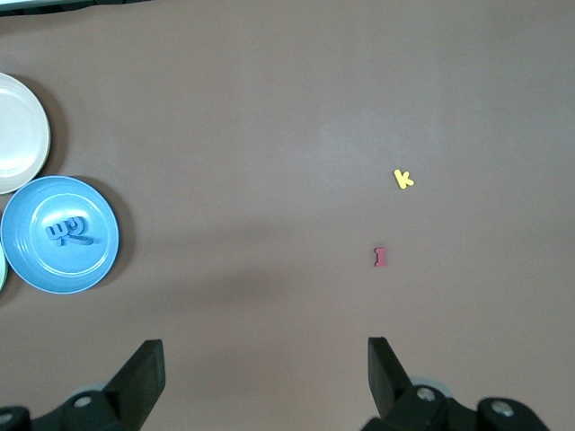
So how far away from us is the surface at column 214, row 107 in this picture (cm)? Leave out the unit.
57.2
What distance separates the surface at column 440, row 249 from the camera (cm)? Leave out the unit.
58.2
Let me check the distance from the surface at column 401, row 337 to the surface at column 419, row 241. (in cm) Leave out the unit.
16.9
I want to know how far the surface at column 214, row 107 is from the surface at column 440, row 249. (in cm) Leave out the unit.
44.5
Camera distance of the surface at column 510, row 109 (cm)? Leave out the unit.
56.0
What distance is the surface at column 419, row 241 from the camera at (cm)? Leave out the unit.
58.2
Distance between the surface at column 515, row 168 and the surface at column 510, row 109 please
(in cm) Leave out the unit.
9.5
